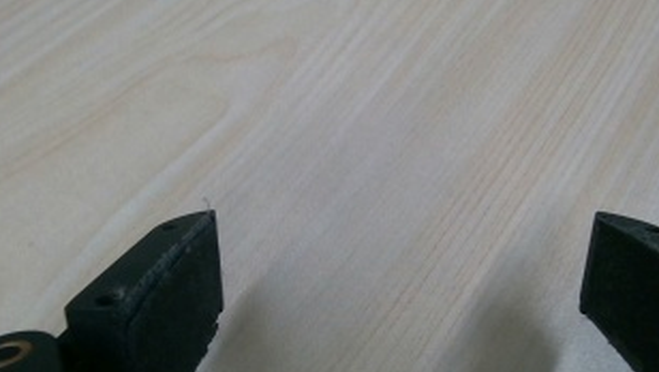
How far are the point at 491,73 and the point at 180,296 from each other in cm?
11.3

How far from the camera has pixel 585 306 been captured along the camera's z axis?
0.106 m

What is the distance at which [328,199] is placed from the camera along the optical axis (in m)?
0.125

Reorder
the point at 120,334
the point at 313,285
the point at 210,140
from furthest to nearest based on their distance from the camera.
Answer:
1. the point at 210,140
2. the point at 313,285
3. the point at 120,334

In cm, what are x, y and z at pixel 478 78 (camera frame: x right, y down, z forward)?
(4.6, -3.4, 14.3)

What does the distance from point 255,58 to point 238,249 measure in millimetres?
64

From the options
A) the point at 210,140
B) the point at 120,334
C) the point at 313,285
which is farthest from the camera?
the point at 210,140

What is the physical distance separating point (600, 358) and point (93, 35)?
0.174 metres

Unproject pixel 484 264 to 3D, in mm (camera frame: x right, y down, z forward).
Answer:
(39, 20, 115)

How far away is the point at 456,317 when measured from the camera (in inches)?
4.29

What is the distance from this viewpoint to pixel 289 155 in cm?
13.2

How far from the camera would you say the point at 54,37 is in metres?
0.157

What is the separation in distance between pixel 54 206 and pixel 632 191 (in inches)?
6.16

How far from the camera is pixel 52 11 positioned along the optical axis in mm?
162

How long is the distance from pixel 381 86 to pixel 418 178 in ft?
0.110

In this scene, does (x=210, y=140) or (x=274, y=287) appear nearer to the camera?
(x=274, y=287)

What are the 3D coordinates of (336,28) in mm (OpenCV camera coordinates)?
(3, -52, 155)

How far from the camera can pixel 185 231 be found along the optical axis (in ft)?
0.278

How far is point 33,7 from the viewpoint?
0.536 ft

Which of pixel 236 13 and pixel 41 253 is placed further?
pixel 236 13

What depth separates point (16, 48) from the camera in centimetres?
15.5

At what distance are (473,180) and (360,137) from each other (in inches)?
1.35

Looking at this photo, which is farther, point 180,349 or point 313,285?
point 313,285
